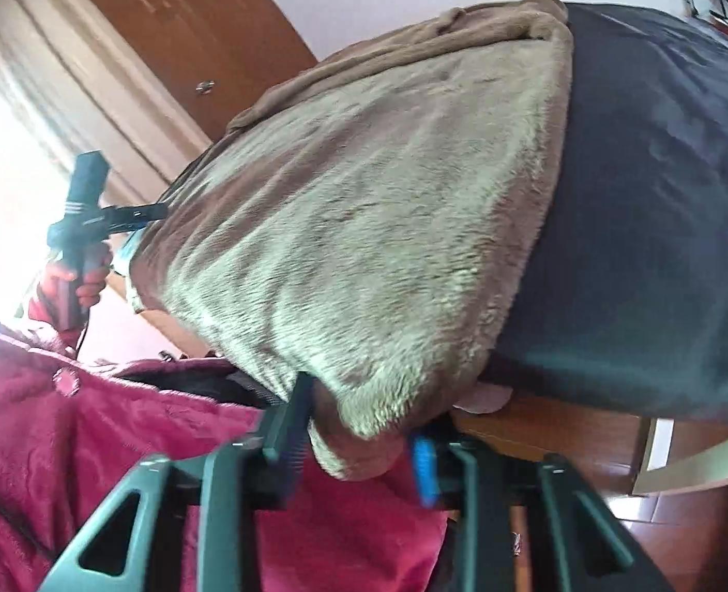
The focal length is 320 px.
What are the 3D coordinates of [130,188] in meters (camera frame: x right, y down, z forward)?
(-0.893, -0.416, 0.912)

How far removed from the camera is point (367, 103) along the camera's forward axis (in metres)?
0.199

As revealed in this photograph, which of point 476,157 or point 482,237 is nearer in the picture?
point 482,237

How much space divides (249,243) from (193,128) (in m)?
1.334

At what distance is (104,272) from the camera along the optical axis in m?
0.265

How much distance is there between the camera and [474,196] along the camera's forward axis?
100mm

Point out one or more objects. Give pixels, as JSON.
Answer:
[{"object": "dark bed cover", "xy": [646, 205]}]

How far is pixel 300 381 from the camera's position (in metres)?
0.097

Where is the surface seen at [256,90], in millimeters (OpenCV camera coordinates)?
(-584, -1133, 1400)

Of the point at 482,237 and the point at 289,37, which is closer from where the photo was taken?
the point at 482,237

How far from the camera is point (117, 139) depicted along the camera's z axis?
81.7 centimetres

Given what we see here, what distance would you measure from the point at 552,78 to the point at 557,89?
1.2 cm

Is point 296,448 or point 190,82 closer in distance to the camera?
point 296,448

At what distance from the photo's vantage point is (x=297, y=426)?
8.3 centimetres

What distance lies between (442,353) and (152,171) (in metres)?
1.337

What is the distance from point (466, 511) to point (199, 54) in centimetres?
182.3

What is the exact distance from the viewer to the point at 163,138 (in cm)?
97.2

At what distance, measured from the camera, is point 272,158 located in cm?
21.9
